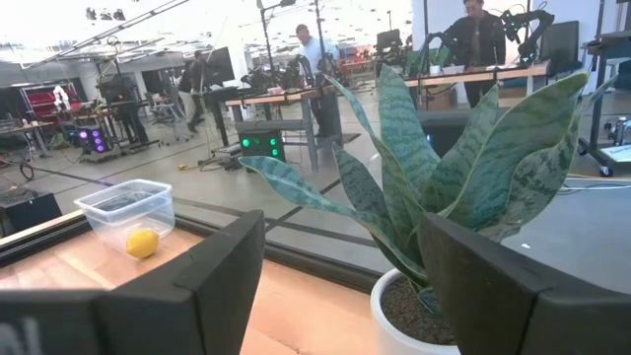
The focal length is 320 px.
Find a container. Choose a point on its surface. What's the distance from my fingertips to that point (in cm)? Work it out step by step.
Where the fingertips would meet: at (346, 231), depth ≈ 10.9 cm
Container: at (126, 211), depth ≈ 56.4 cm
Ahead = object depth − fingertip depth = 56.4 − 10.9 = 45.5 cm
Right of the fingertips ≈ -34.3 cm
Down from the fingertips ≈ 4.4 cm
Distance = √(ahead² + right² + down²) = √(45.5² + (-34.3)² + 4.4²) = 57.1 cm
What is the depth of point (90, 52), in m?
4.41
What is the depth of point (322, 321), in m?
0.33
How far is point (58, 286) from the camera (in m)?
0.47
